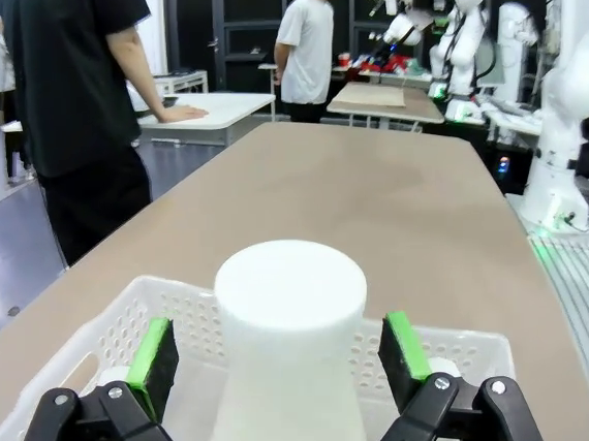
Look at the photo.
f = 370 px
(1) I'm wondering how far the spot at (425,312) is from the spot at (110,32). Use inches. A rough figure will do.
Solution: 39
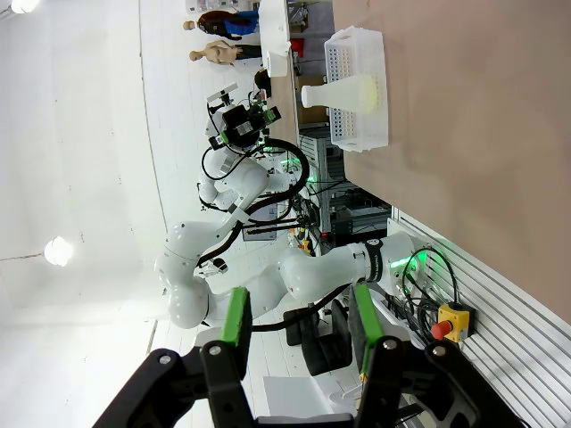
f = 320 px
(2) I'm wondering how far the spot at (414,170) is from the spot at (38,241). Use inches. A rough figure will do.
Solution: 204
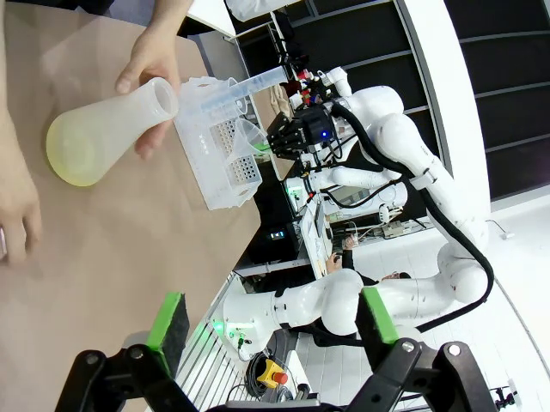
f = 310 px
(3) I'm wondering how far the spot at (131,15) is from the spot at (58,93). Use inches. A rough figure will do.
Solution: 87
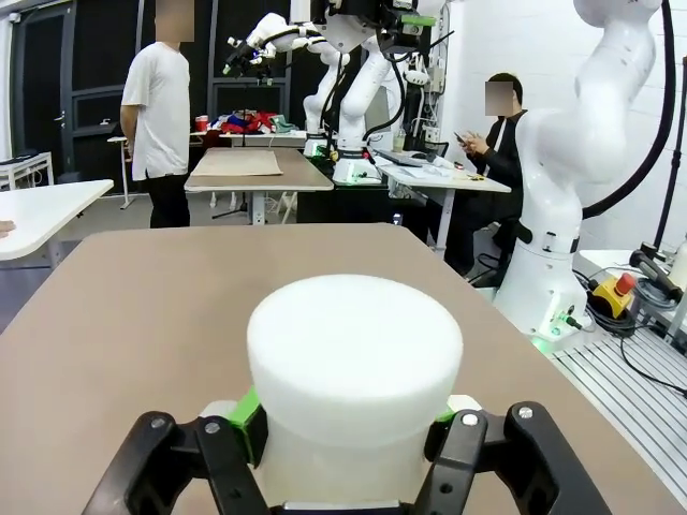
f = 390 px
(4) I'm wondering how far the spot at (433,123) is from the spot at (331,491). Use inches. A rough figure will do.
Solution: 184
